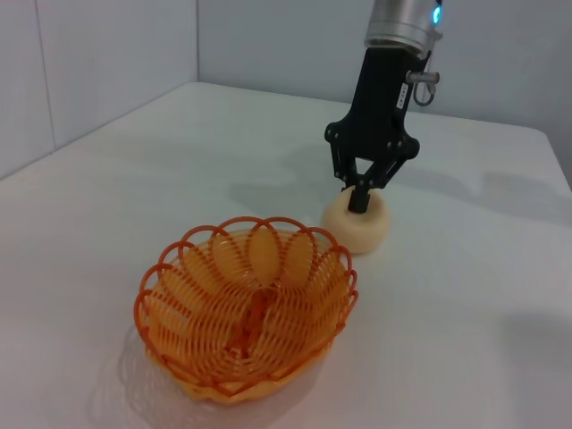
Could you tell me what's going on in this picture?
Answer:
A dark robot gripper is at a pale round object on a white surface, just behind an orange woven basket with a reddish item inside.
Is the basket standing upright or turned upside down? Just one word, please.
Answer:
Upright
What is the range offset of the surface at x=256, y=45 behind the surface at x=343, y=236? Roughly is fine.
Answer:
42 cm.
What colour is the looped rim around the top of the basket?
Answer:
Reddish orange
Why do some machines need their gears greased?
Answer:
Grease reduces friction and wear between the gear teeth as they move against each other.
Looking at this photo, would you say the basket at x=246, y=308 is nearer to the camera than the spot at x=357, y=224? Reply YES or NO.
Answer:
YES.
